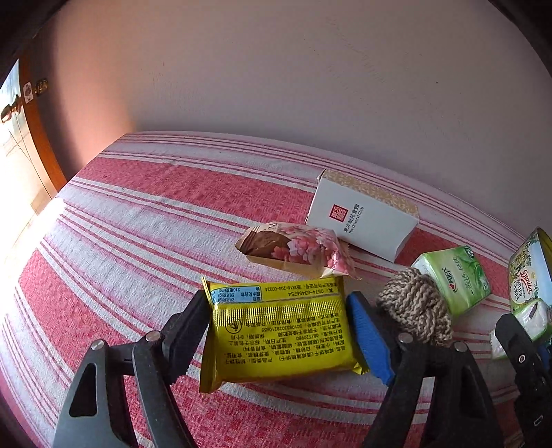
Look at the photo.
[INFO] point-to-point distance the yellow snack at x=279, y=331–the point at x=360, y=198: 10.2 centimetres
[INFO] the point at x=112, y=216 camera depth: 15.8 centimetres
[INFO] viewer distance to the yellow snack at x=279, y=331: 8.9 centimetres
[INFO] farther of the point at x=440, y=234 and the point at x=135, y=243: the point at x=440, y=234
